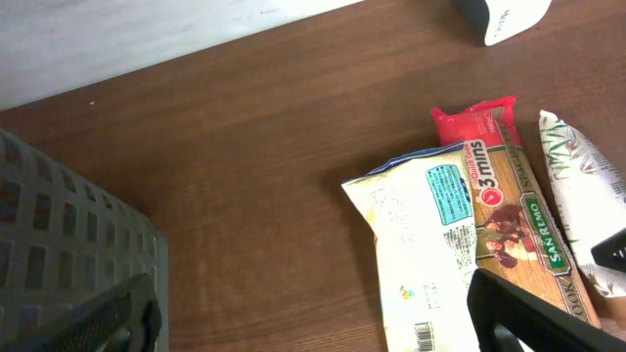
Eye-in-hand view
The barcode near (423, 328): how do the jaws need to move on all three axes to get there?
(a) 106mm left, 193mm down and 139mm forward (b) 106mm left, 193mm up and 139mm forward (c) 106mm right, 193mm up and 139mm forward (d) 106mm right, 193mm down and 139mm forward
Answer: (d) 106mm right, 193mm down and 139mm forward
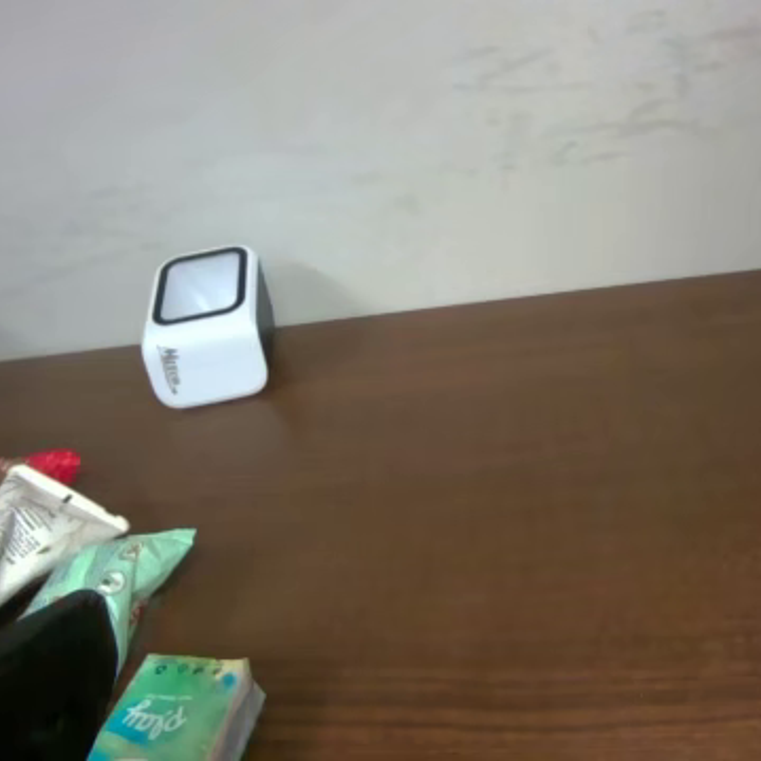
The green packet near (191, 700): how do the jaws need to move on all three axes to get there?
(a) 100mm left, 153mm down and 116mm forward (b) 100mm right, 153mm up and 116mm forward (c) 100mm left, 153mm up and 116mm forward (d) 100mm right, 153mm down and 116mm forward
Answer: (a) 100mm left, 153mm down and 116mm forward
